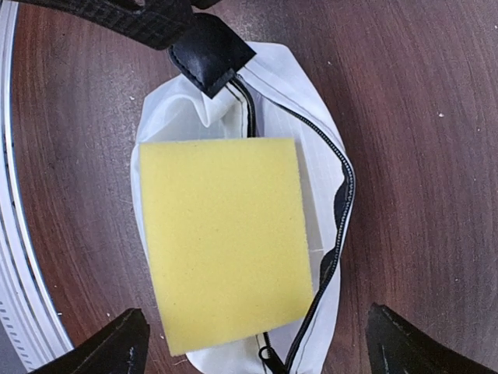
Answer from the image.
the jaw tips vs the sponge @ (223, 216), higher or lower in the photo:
lower
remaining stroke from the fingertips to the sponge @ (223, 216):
1 inch
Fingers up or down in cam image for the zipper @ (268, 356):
down
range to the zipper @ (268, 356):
4 inches
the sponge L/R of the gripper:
left
